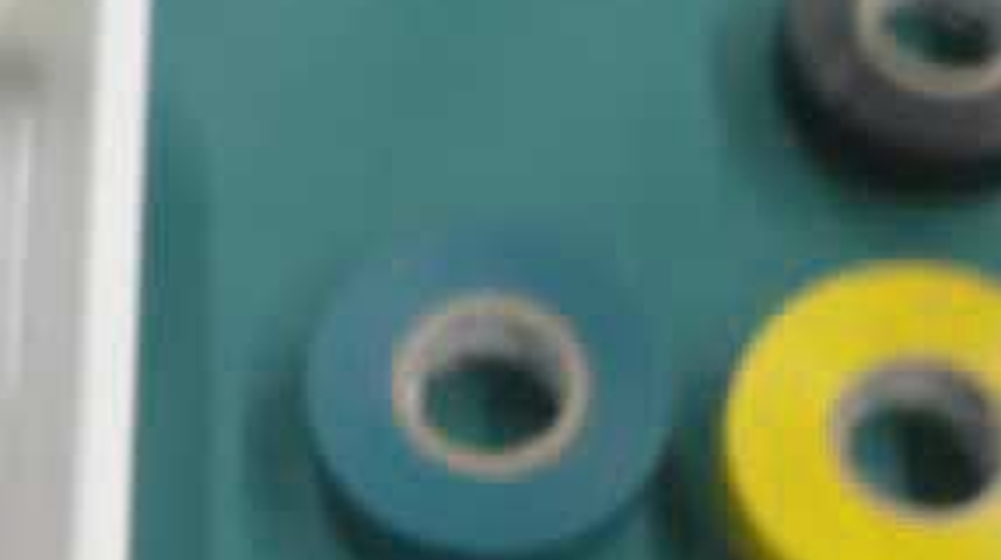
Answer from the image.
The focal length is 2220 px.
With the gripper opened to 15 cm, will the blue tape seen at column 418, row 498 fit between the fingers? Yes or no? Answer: Yes
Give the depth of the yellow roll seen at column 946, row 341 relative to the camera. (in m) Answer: Along the camera's viewing axis, the yellow roll seen at column 946, row 341 is 0.433 m out.
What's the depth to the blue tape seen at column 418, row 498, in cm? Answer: Measured from the camera, the blue tape seen at column 418, row 498 is 42.1 cm away.
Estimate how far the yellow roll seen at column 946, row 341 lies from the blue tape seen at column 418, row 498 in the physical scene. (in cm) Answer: As the crow flies, the blue tape seen at column 418, row 498 to the yellow roll seen at column 946, row 341 is 10.9 cm.
